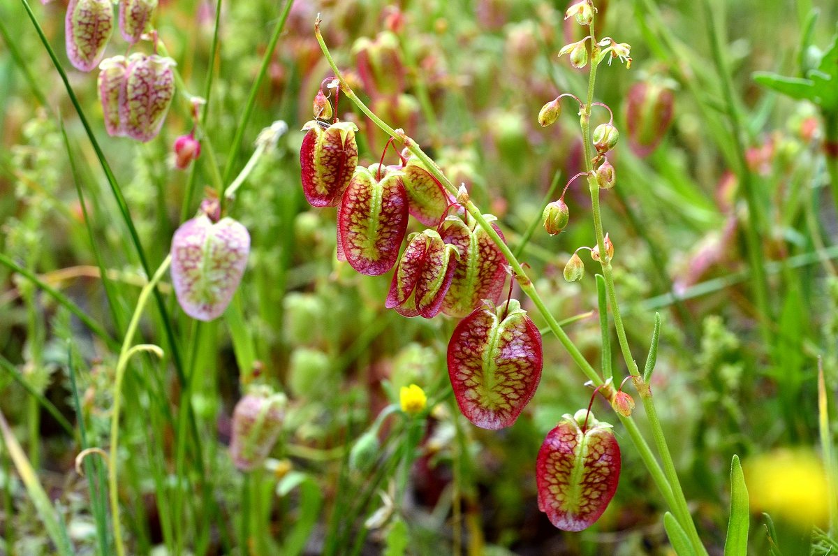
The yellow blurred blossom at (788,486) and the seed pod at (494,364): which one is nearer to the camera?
The seed pod.

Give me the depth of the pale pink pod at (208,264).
15.0 centimeters.

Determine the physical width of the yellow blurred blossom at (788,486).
1.4 centimeters.

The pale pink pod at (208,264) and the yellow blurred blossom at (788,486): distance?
9.4 centimeters.

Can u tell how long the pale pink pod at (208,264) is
1.3 centimeters.

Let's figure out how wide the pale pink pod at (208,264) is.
0.9 centimeters.

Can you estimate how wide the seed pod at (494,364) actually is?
1.1 centimeters.

